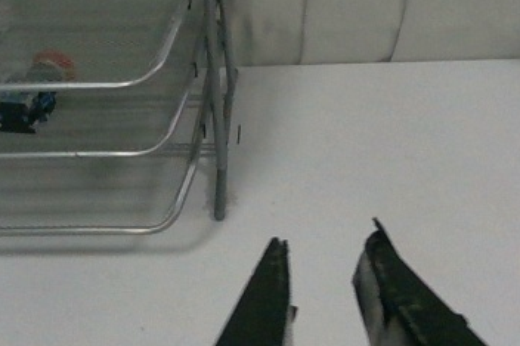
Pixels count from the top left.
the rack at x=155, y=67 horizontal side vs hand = left
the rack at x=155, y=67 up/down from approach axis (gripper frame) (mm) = down by 93
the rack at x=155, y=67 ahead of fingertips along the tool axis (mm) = 269
